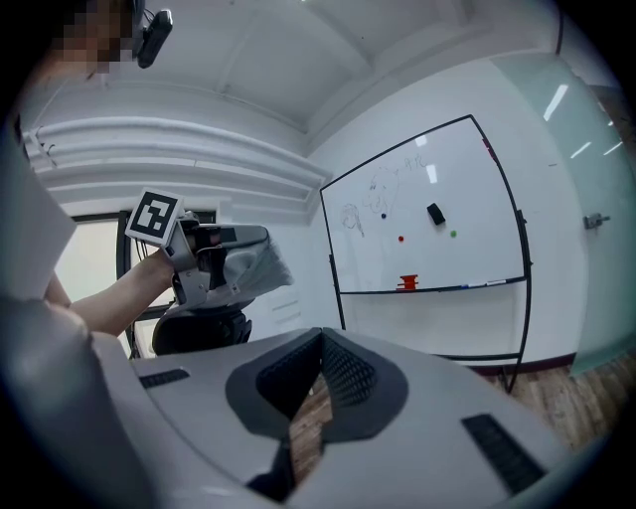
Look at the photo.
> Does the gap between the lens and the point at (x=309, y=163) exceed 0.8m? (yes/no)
Yes.
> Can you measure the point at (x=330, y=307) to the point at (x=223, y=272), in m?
1.6m.
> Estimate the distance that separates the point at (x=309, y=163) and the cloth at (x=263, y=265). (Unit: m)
1.4m.
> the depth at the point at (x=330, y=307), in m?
1.6m.
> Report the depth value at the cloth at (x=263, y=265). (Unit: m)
0.2m.
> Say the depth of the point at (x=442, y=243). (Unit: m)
0.7m.
